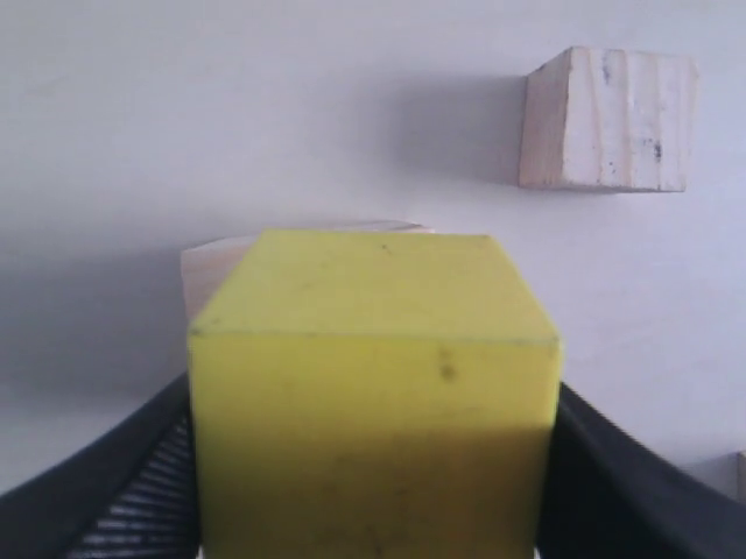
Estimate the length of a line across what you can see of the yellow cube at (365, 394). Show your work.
Actual size ~ 5.2 cm
Edge pixels: (192, 394), (557, 394)
Size in pixels = 557 - 192 = 365 px
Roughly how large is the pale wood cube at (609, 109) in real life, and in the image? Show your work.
Actual size ~ 5.1 cm
Edge pixels: (603, 190), (614, 50)
Size in pixels = sqrt((614 - 603)**2 + (190 - 50)**2) = 140 px
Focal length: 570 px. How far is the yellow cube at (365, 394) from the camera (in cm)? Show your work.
Depth = focal length * actual size / size in pixels = 570 * 5.2 / 365 = 8.1 cm
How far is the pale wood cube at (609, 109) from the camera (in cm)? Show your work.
Depth = focal length * actual size / size in pixels = 570 * 5.1 / 140 = 20.8 cm
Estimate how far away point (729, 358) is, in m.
0.28
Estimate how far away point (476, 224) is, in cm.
26.5
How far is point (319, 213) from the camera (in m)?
0.26
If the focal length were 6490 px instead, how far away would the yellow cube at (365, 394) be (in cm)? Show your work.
Depth = focal length * actual size / size in pixels = 6490 * 5.2 / 365 = 92.5 cm
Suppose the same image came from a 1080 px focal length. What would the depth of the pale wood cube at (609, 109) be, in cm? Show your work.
Depth = focal length * actual size / size in pixels = 1080 * 5.1 / 140 = 39.3 cm
